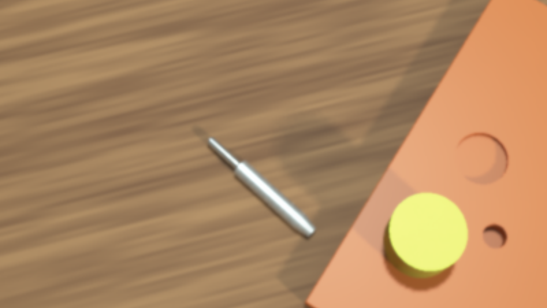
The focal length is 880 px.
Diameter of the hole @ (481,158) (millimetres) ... 23 mm
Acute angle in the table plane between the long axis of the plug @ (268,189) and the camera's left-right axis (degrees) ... 43 degrees
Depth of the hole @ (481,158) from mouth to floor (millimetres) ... 3 mm
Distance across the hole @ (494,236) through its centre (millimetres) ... 10 mm
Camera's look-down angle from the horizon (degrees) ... 76 degrees
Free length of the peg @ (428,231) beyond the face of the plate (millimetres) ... 24 mm
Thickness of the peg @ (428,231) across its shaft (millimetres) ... 30 mm
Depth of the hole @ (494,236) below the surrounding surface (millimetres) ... 8 mm
